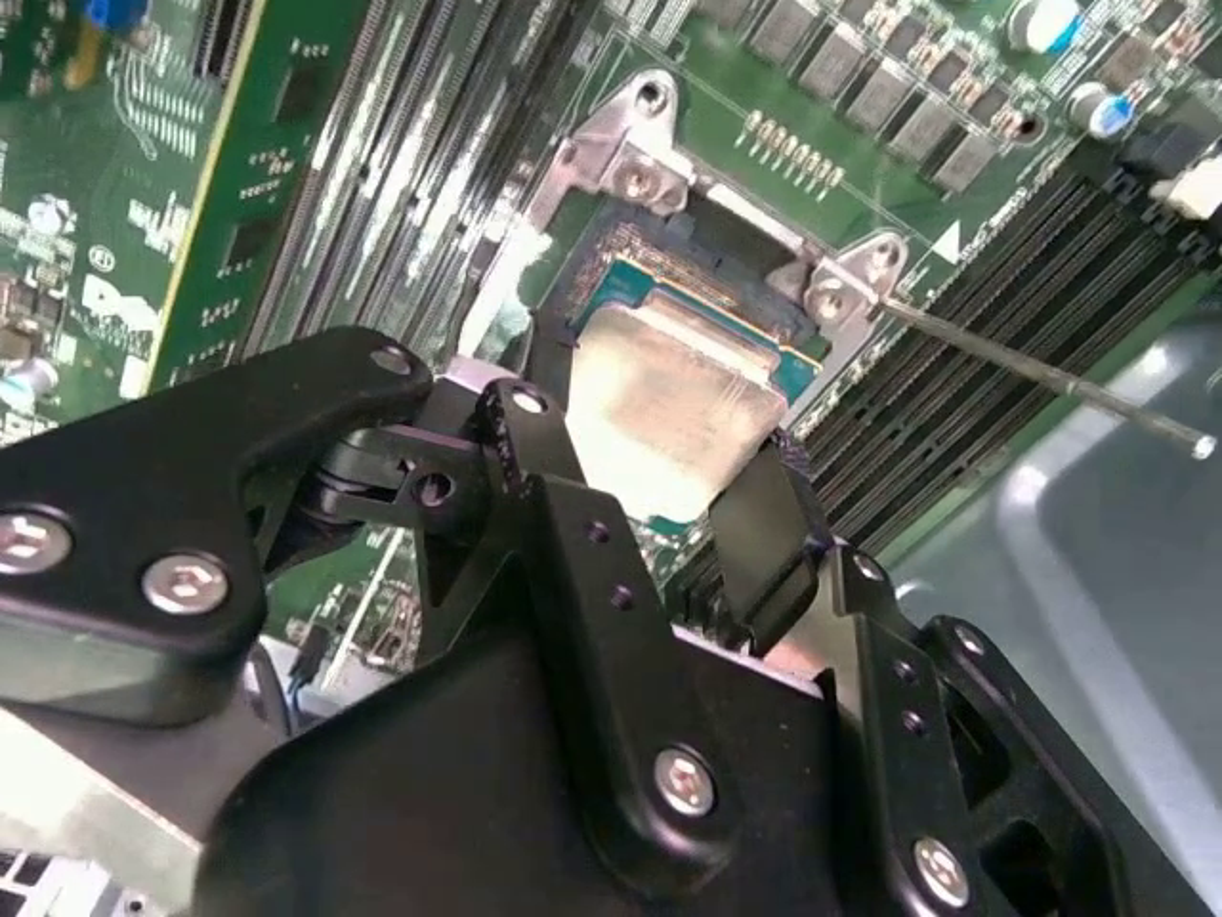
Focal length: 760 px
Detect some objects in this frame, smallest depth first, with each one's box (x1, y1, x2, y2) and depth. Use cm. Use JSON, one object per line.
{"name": "cylindrical capacitor", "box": [1067, 82, 1134, 139], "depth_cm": 12.9}
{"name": "metal CPU socket bracket", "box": [527, 69, 695, 229], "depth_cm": 14.0}

